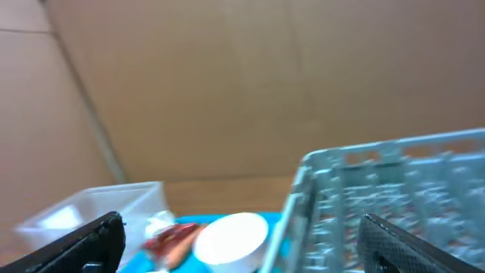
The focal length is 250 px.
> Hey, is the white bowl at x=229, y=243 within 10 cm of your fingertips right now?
no
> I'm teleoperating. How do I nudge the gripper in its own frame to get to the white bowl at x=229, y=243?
left 2.0 cm, down 27.8 cm, forward 23.9 cm
